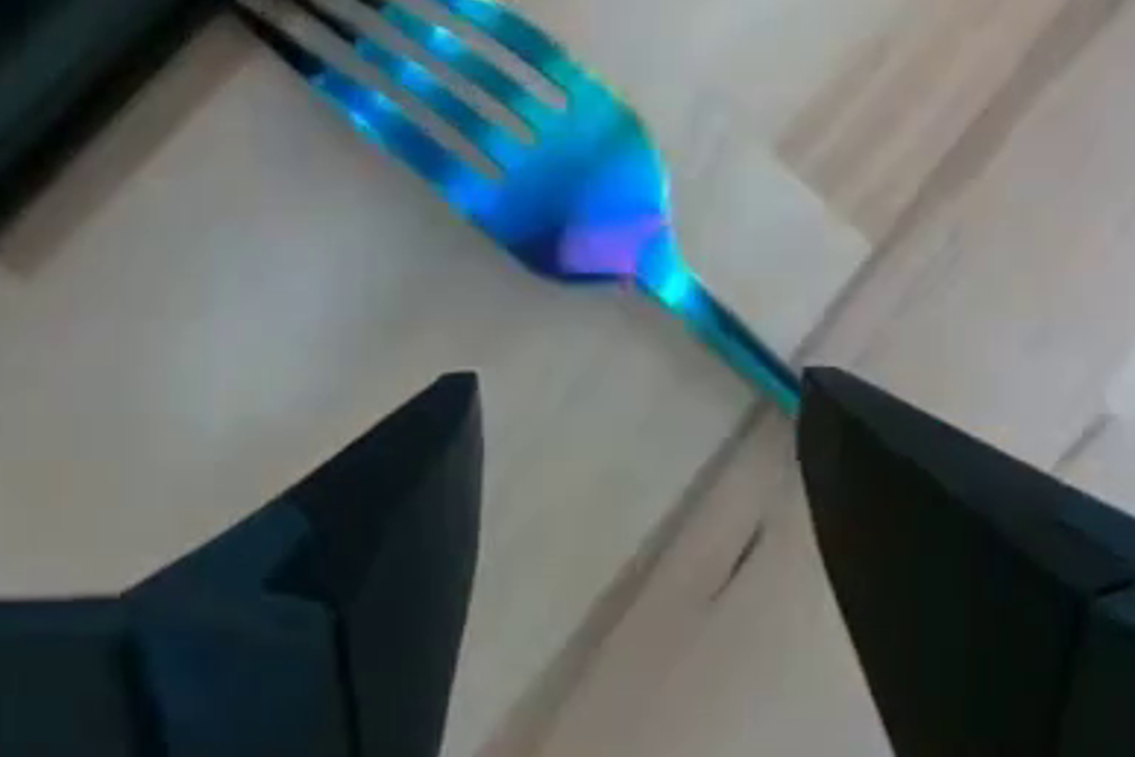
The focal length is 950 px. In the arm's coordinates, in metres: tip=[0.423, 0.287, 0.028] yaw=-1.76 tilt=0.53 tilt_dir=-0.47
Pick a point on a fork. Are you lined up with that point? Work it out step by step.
Fork: at (573, 203)
Going straight down, the gripper lands at: (616, 414)
Gap right in the picture ≈ -0.006 m
Gap up in the picture ≈ 0.026 m
Picture right, in the arm's axes = (cos(yaw), sin(yaw)) = (cos(-1.76), sin(-1.76)) = (-0.188, -0.982)
Picture up, in the arm's axes = (-sin(yaw), cos(yaw)) = (0.982, -0.188)
Move = gap right * picture right + gap up * picture up = -0.006 * (-0.188, -0.982) + 0.026 * (0.982, -0.188) = (0.027, 0.001) m
New position = tip + move = (0.423, 0.287) + (0.027, 0.001) = (0.450, 0.288) m
Distance to move = sqrt(0.027^2 + 0.001^2) = 0.027 m
Lined up (within 0.02 m)? 0.027 >= 0.02, so no
